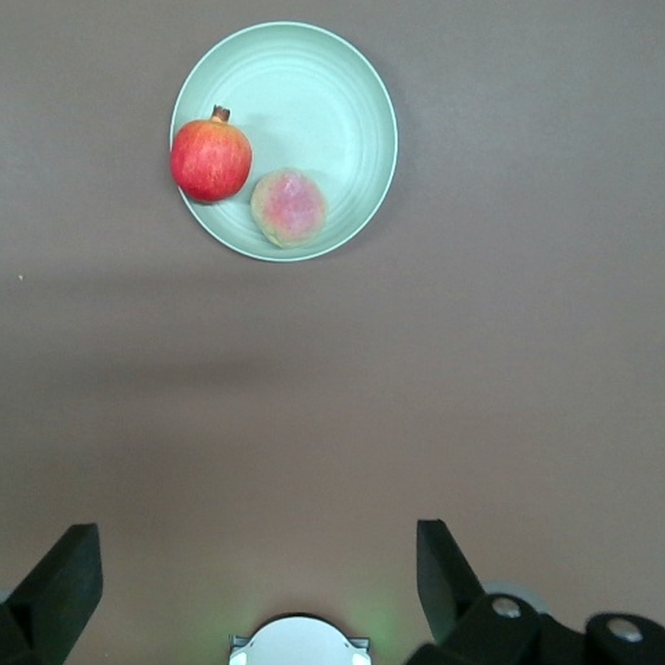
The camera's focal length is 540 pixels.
**Question:** how far forward along the gripper's pointing direction is the peach seen at 288,208 relative to the finger tips
I need it in m.
**Answer:** roughly 0.367 meters

**Question:** What's the planar correction from the current tool axis to the peach seen at 288,208, in m?
**Answer:** 0.009 meters to the right, then 0.139 meters up

**Question:** What's the planar correction from the current tool axis to the red fruit seen at 209,151, in m?
**Answer:** 0.065 meters to the left, then 0.191 meters up

**Question:** Let me know the depth of the red fruit seen at 209,151. I need it in m.
**Answer:** roughly 0.501 meters

